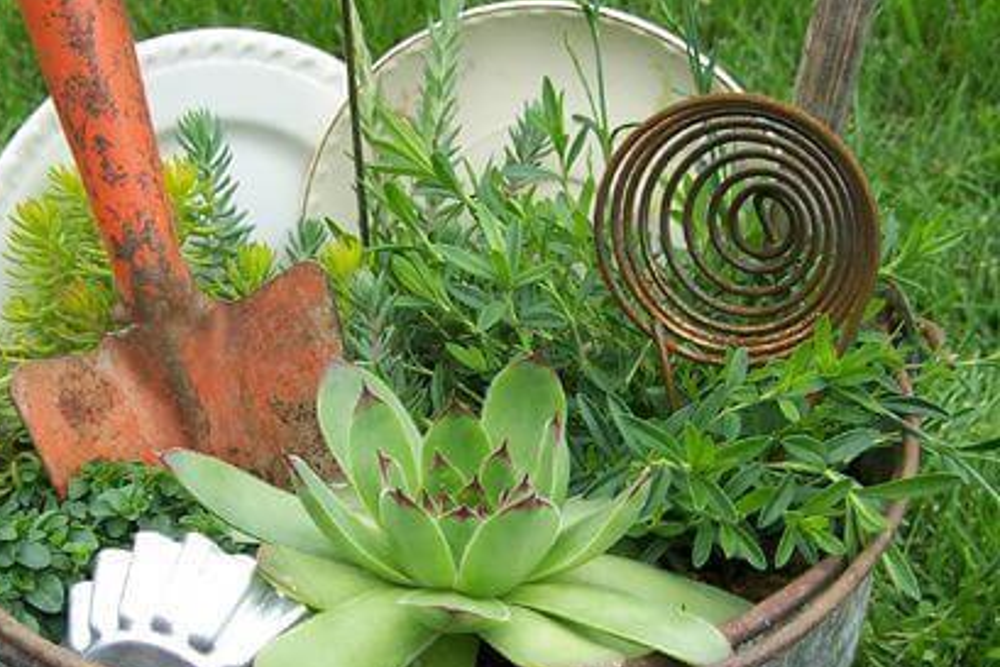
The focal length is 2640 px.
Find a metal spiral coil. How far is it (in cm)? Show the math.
Position in the image: (737, 228)
Endpoints: (597, 204), (878, 255)
Apparent size = sqrt((878 - 597)**2 + (255 - 204)**2) = 286 px
Physical size ~ 8.2 cm
Distance = focal length * physical size / apparent size = 2640 * 8.2 / 286 = 75.7 cm
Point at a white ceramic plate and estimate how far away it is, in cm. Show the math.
Position in the image: (517, 84)
Endpoints: (321, 142), (673, 35)
Apparent size = sqrt((673 - 321)**2 + (142 - 35)**2) = 368 px
Physical size ~ 12.8 cm
Distance = focal length * physical size / apparent size = 2640 * 12.8 / 368 = 91.8 cm
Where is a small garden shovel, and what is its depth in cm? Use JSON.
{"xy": [116, 150], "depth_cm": 79.1}
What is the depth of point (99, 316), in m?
0.848
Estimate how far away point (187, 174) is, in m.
0.849
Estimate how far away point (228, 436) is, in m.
0.836
